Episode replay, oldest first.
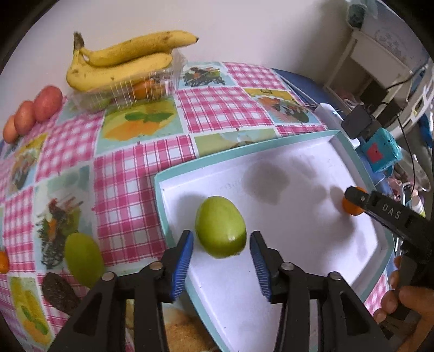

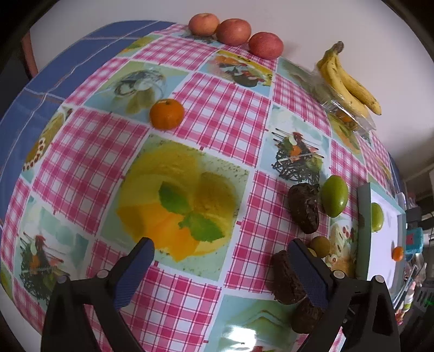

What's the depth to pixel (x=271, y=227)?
Approximately 0.162 m.
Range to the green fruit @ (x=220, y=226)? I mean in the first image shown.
About 0.104 m.
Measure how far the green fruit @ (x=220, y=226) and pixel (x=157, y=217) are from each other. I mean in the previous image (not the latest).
approx 0.076 m
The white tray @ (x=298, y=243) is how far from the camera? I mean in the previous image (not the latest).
Looks like 0.157 m.
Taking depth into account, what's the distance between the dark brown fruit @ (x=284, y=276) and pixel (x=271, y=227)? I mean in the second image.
Just about 0.053 m.
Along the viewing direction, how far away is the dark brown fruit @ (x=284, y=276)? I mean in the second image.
I'd estimate 0.127 m.
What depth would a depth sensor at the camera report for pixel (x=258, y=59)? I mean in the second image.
Maybe 0.273 m.
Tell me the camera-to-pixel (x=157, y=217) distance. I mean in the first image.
Approximately 0.150 m.
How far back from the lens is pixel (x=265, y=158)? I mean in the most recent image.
Approximately 0.185 m.
